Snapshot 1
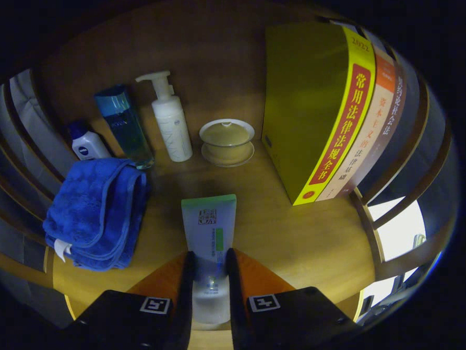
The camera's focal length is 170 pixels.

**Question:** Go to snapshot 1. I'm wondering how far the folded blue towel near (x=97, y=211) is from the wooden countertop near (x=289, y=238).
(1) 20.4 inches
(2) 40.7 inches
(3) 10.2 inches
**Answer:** (3) 10.2 inches

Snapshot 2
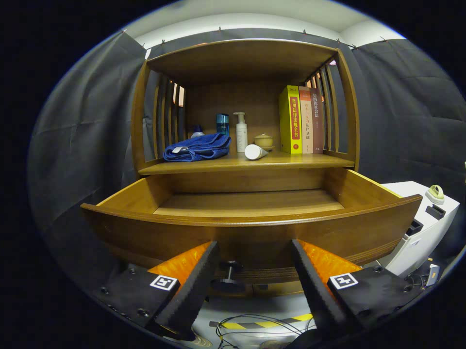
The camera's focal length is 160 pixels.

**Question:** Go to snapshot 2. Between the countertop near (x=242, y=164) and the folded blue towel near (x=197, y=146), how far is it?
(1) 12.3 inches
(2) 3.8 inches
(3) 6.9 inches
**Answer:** (3) 6.9 inches

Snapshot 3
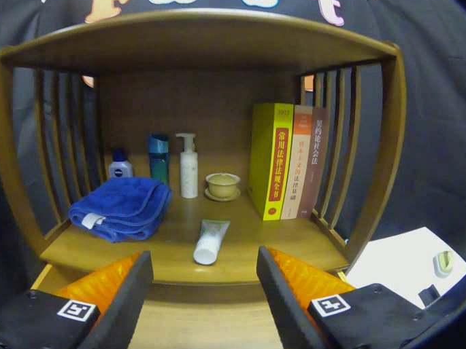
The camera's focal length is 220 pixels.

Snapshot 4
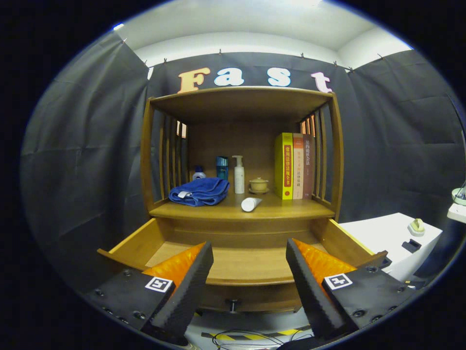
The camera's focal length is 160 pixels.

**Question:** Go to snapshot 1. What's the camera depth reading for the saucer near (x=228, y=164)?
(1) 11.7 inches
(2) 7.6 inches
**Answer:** (1) 11.7 inches

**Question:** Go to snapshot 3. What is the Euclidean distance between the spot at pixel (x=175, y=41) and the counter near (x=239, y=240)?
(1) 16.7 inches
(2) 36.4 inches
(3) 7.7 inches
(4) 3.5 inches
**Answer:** (1) 16.7 inches

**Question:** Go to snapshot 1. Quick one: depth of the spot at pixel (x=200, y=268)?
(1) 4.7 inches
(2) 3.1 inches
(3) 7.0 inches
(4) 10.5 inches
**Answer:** (1) 4.7 inches

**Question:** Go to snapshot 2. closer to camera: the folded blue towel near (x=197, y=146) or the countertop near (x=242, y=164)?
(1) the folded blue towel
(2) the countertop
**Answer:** (2) the countertop

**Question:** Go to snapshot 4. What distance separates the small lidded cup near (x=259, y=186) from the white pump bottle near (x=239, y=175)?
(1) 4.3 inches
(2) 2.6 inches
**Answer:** (1) 4.3 inches

